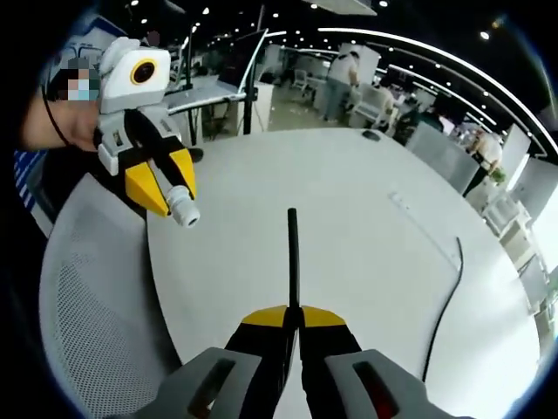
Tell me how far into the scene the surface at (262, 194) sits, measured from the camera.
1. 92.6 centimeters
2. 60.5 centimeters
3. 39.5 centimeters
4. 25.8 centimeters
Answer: 3
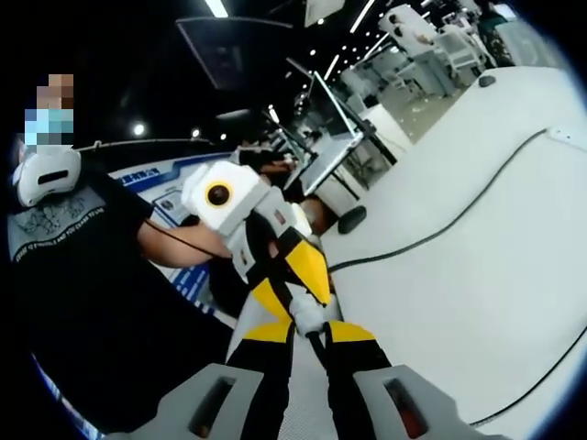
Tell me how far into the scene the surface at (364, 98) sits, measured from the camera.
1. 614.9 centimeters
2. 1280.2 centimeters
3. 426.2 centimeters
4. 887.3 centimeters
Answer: 3
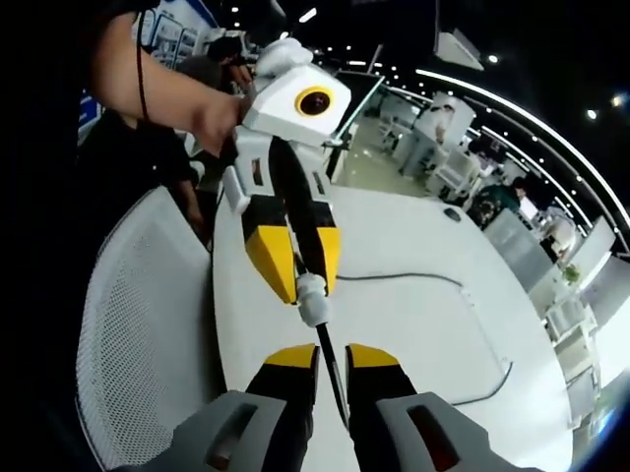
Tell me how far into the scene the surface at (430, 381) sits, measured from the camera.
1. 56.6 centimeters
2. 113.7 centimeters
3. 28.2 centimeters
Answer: 3
